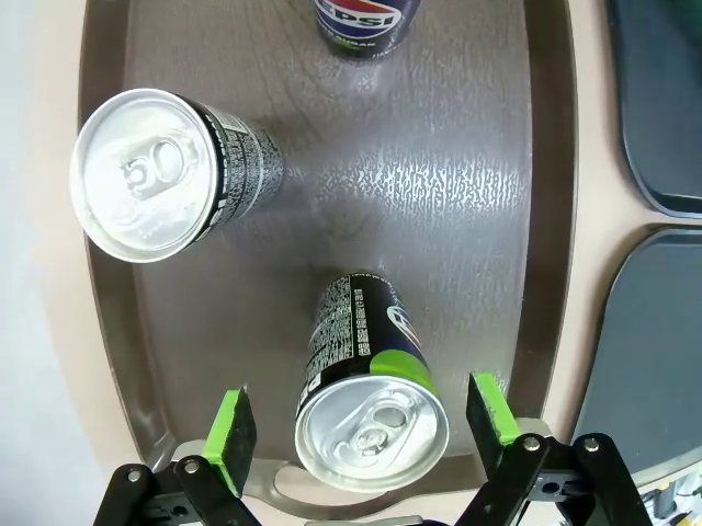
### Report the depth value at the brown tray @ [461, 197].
about 21.9 cm

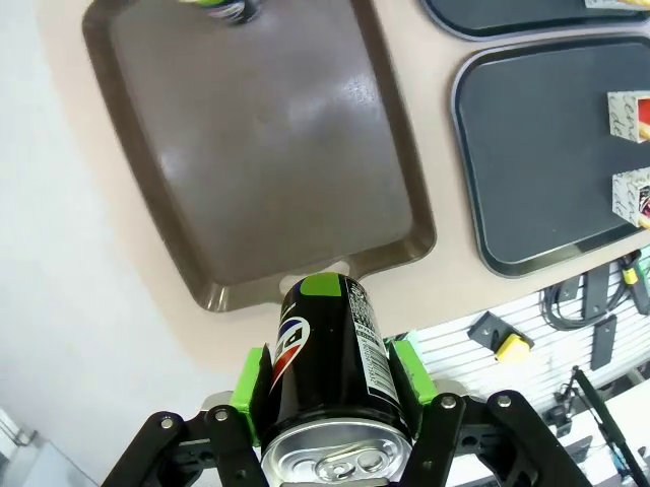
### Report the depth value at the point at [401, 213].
about 38.8 cm

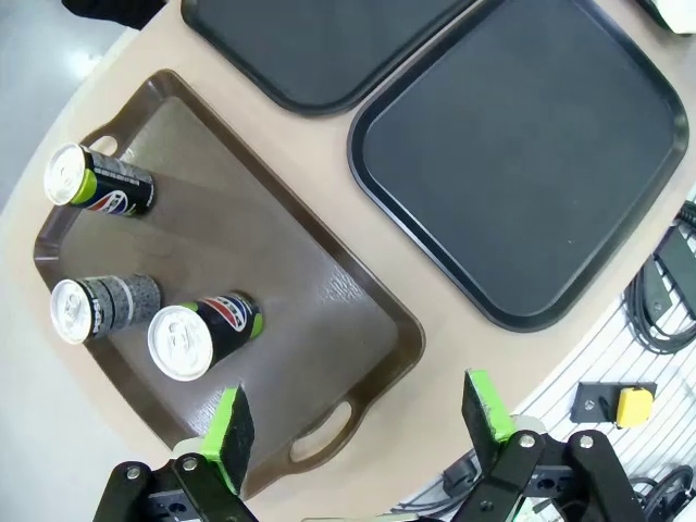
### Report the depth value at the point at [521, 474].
about 8.0 cm

